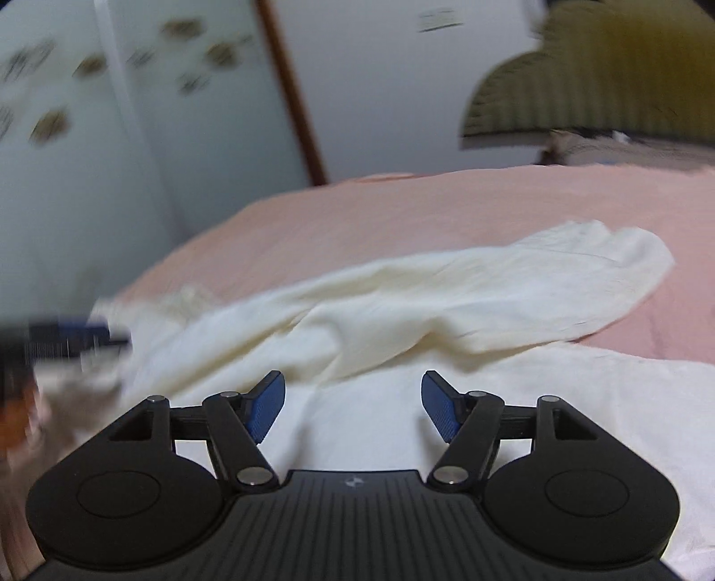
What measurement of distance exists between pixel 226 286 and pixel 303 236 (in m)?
0.153

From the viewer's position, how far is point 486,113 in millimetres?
1099

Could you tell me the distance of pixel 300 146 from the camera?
159.7 cm

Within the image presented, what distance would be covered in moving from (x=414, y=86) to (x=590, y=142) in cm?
79.5

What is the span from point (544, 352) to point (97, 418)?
414 millimetres

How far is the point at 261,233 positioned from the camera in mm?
601

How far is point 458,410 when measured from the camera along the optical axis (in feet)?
0.323

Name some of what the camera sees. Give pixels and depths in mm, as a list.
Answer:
- pink bed [447,201]: 475 mm

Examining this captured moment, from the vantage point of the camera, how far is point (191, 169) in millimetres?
1074

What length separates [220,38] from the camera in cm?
105.5

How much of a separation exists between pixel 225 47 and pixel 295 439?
164.7 centimetres

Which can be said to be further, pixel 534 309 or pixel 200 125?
pixel 200 125

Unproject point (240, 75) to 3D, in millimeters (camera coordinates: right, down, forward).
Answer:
(-561, -1056, 1203)

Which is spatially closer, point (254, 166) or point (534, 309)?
point (534, 309)

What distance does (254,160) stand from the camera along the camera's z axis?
4.439 feet

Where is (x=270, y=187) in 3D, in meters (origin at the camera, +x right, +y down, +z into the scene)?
(-0.424, -0.542, 1.446)

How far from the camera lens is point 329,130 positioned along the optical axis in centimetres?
155.3

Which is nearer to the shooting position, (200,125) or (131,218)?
(131,218)
